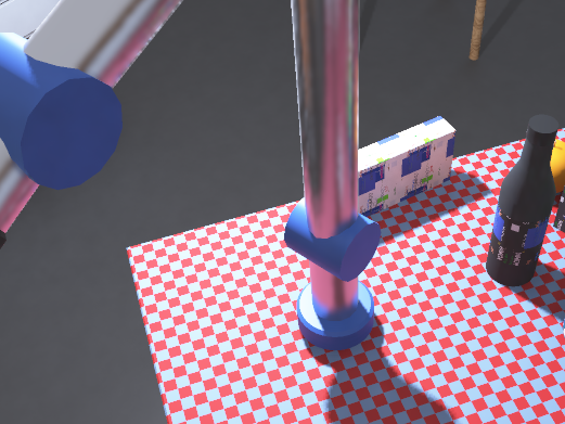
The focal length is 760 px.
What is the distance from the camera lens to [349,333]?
84.6 centimetres

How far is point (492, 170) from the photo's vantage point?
3.458ft

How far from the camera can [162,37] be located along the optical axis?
246.8cm

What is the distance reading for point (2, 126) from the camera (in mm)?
423

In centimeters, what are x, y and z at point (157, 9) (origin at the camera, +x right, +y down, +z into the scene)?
(-7.2, -11.8, 45.3)

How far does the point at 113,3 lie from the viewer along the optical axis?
43.9cm

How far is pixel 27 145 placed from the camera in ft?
1.377

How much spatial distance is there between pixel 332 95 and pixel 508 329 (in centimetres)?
40.2

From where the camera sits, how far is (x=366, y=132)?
2.079 meters

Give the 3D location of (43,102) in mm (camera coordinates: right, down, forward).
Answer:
(-127, -58, 415)

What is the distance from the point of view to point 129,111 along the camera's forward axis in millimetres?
2218
